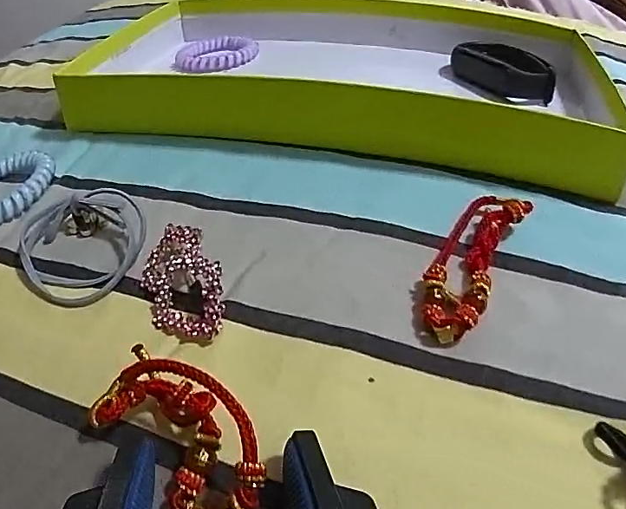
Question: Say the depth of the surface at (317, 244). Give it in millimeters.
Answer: 188 millimeters

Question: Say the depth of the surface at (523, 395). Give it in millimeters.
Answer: 140 millimeters

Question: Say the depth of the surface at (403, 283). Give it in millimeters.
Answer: 174 millimeters

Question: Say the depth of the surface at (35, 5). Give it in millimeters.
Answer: 1158 millimeters

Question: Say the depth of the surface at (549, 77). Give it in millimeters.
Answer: 267 millimeters

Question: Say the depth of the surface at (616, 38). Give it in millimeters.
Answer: 387 millimeters

